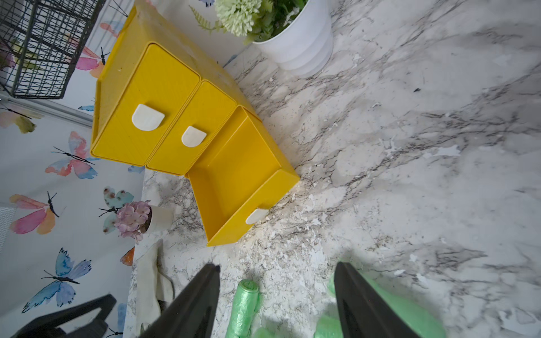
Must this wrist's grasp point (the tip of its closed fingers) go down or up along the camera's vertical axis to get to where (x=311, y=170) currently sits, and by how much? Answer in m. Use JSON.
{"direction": "up", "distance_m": 0.046}

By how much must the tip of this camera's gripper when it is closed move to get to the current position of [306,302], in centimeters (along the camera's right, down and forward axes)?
(4.9, 13.0, 17.8)

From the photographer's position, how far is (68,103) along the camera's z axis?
58.1 centimetres

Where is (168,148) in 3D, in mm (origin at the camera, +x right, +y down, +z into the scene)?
(-179, -31, 326)

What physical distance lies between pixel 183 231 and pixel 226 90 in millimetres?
349

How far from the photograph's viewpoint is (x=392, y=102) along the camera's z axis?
10.51 inches

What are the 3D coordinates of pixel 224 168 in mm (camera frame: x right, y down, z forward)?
(-107, 2, 434)

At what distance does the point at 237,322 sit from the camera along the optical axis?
29.6 centimetres

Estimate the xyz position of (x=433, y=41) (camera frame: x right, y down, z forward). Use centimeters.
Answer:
(21.8, -15.9, 25.4)

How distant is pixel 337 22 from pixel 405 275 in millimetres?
394

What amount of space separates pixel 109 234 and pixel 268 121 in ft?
2.15

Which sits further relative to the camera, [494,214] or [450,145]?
[450,145]

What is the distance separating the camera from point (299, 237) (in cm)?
30.2

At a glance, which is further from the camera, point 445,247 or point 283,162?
point 283,162

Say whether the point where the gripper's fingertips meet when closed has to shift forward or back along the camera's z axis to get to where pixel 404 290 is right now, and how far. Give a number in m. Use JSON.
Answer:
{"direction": "forward", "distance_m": 0.120}

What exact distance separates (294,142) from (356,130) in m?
0.11

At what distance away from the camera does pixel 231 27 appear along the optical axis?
25.2 centimetres

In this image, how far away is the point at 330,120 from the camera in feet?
1.04

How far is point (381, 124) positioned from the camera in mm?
269

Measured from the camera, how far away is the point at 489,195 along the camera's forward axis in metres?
0.19

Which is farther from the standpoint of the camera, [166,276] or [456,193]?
[166,276]

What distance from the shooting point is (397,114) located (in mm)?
260

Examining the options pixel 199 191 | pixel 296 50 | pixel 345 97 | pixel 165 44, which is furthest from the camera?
pixel 199 191

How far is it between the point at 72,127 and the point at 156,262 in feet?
1.67

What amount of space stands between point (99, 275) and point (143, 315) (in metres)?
0.24

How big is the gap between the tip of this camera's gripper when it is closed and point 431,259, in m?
0.21

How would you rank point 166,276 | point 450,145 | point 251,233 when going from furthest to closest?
point 166,276
point 251,233
point 450,145
